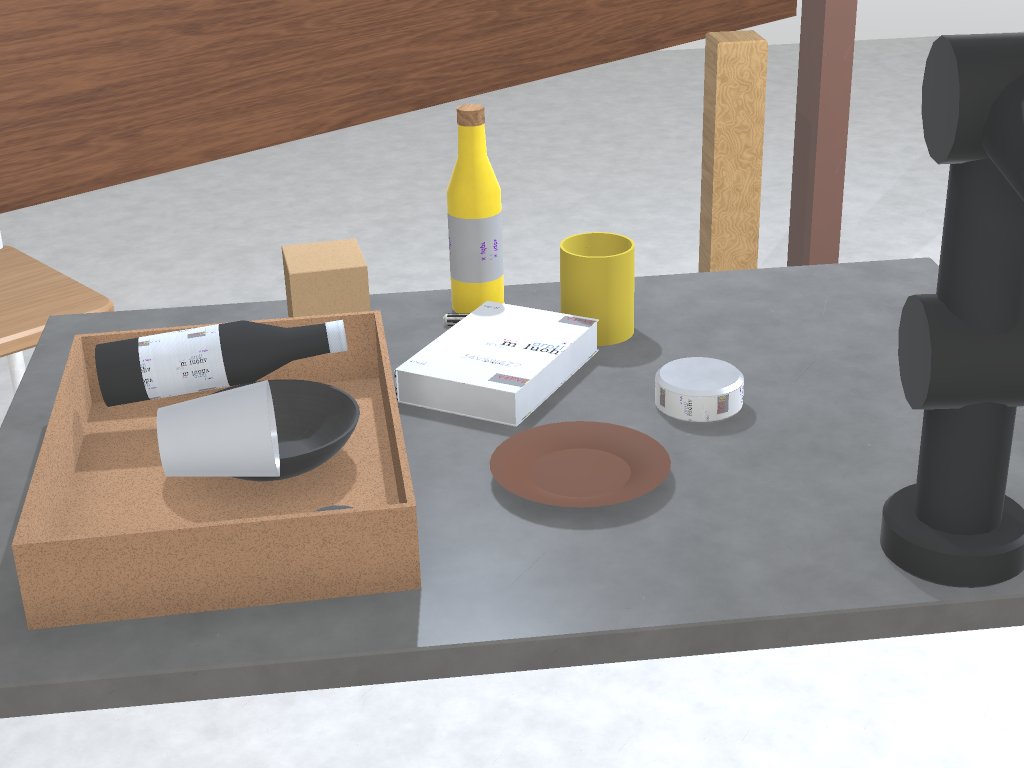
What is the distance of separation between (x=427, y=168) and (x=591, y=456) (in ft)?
10.75

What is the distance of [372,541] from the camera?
1.13 meters

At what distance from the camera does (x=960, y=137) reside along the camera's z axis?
1.00 metres

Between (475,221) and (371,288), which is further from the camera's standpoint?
(371,288)

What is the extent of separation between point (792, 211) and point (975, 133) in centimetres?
242.8

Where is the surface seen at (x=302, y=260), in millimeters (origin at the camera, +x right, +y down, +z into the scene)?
(-220, -130, 1551)

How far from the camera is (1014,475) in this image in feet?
4.26

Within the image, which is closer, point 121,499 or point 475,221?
point 121,499

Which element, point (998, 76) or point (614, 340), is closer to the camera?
point (998, 76)

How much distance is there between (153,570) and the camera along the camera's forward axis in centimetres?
111.6

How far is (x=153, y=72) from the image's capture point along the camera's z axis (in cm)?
442.0

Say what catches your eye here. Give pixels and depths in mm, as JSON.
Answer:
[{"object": "can", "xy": [699, 390], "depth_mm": 1389}, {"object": "bottle", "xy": [474, 218], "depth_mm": 1609}]

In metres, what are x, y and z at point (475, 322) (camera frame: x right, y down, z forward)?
(-0.038, -0.065, 1.550)

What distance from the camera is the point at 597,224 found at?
4009 mm

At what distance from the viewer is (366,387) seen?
1.49 meters

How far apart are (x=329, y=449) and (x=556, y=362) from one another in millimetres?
285

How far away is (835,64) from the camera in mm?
3105

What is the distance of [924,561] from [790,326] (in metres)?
0.51
